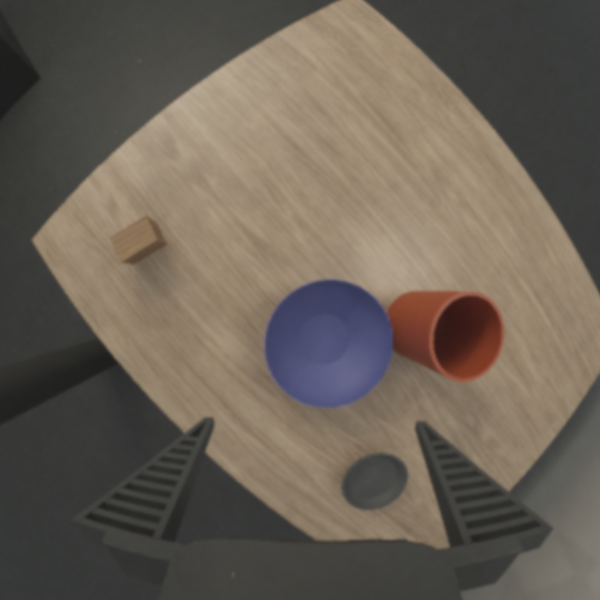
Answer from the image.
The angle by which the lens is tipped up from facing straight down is 6°.
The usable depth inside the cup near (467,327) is 10.6cm.
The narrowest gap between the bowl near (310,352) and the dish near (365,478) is 8.3cm.
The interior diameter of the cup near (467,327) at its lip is 7.1cm.
